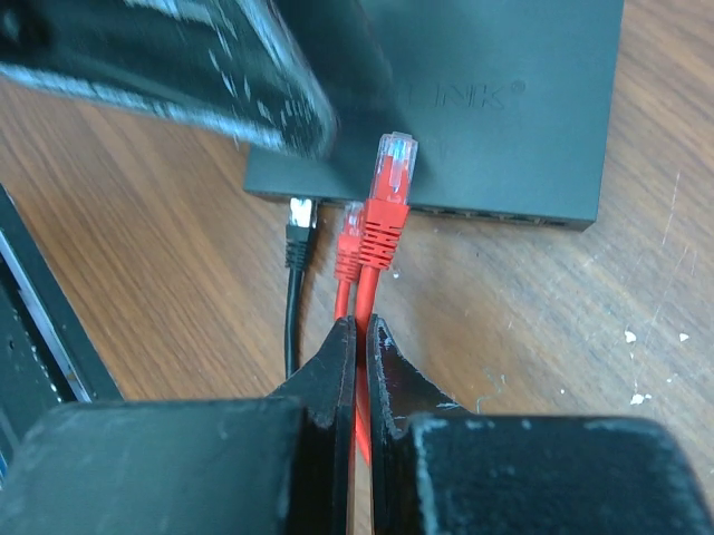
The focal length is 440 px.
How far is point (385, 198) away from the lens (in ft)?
0.456

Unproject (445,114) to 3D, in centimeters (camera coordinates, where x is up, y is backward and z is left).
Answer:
(6.9, -18.8, -3.4)

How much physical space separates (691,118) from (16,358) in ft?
1.299

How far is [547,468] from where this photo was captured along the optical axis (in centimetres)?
3.2

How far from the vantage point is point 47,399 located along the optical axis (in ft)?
0.892

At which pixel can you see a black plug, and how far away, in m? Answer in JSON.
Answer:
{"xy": [298, 217], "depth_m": 0.216}

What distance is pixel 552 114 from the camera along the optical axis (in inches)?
6.93

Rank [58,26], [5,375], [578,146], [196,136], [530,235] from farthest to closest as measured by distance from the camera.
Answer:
[5,375]
[196,136]
[530,235]
[578,146]
[58,26]

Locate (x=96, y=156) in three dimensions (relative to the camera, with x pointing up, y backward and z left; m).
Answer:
(0.075, -0.277, 0.172)

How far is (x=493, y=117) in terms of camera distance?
0.183 metres

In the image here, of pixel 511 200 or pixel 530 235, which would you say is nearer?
pixel 511 200

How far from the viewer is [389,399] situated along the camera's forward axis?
0.274 feet

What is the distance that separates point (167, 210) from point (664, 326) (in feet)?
0.853

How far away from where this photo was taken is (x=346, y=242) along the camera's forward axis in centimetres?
20.7

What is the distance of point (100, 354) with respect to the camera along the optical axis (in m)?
0.265

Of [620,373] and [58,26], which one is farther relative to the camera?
[620,373]

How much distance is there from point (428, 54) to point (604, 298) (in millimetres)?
131

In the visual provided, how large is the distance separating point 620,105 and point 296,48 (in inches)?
6.40
